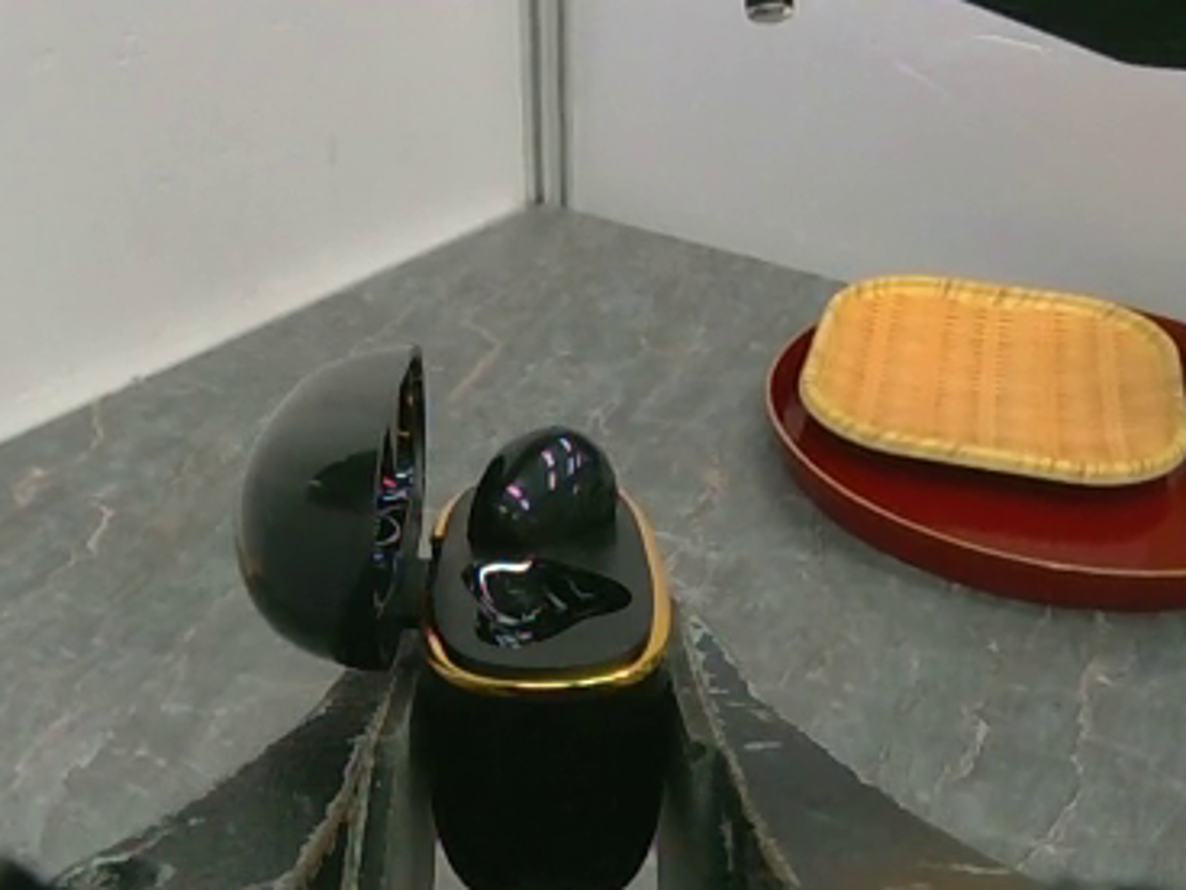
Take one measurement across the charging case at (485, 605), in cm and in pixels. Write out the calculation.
Physical span ≈ 5.3 cm
Opposite edges: (313, 375), (653, 829)
Span in the image = sqrt((653 - 313)^2 + (829 - 375)^2) = 567 px
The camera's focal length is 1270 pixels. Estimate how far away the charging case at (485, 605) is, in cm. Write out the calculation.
Depth = focal length * physical span / span in the image = 1270 * 5.3 / 567 = 11.9 cm
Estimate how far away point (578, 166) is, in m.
1.03
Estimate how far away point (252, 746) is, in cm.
49.8
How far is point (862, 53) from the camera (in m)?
0.84
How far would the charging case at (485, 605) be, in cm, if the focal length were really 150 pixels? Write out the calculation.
Depth = focal length * physical span / span in the image = 150 * 5.3 / 567 = 1.4 cm
